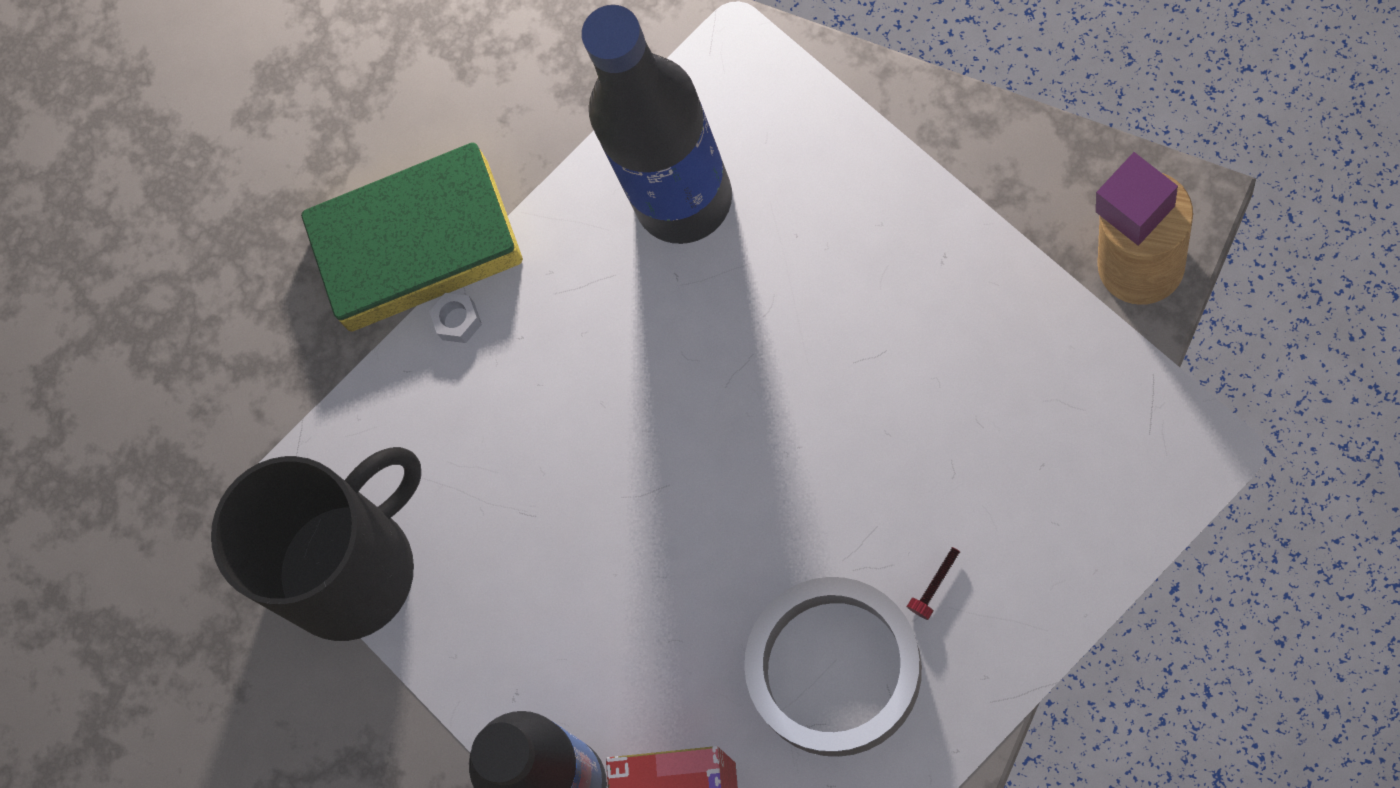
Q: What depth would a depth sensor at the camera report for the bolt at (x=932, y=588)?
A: 1.27 m
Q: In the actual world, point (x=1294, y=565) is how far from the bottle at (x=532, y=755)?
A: 1.19 m
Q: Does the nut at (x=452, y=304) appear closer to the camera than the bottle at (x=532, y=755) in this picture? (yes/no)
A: no
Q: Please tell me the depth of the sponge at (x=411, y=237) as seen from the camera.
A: 1.35 m
